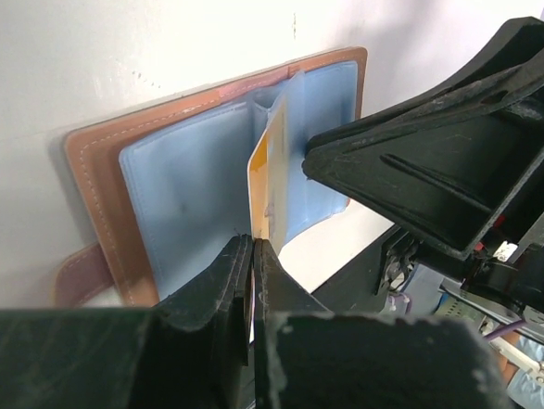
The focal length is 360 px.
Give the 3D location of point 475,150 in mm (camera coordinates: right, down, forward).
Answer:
(87, -23, 154)

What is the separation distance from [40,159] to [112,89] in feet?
0.10

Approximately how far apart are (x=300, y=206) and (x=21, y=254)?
0.14m

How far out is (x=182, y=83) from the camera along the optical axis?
13.0cm

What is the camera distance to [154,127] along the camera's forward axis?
12.7 cm

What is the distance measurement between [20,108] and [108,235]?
0.164 feet

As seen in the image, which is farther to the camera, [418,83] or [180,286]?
[418,83]

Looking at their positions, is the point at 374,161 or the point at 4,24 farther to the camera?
the point at 374,161

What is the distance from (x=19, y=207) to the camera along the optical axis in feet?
0.35

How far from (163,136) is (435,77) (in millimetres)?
256

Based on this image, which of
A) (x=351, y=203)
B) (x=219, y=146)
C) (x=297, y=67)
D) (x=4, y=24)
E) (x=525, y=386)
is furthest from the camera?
(x=525, y=386)

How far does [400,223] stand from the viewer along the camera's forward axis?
0.547 ft

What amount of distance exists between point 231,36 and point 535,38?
14.0 centimetres

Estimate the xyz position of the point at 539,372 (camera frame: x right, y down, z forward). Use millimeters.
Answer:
(836, 524, 1136)

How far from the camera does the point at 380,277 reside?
1.291ft

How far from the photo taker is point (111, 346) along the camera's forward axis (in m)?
0.03

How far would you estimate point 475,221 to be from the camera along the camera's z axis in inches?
6.19

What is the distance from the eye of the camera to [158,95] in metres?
0.12

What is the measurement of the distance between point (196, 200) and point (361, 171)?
7.6cm

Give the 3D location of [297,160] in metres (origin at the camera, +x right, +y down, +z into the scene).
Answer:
(0.013, -0.023, 0.190)

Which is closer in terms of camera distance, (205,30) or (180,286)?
(205,30)

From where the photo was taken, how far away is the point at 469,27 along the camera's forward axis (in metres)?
0.32

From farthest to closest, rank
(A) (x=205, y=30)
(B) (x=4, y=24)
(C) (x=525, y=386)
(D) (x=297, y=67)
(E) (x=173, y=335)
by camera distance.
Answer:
(C) (x=525, y=386) > (D) (x=297, y=67) > (A) (x=205, y=30) > (B) (x=4, y=24) > (E) (x=173, y=335)
